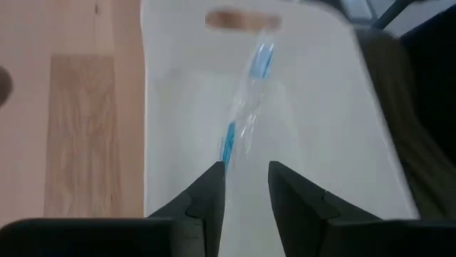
Operator: State whether the fingertips appear to the right or left of the white bin at (335, 115) in the image.
Robot: Left.
Operator: Which side of the image would the wrapped blue toothbrush at (246, 107) move toward on its way to the white bin at (335, 115), the left or the right?
Robot: Right.
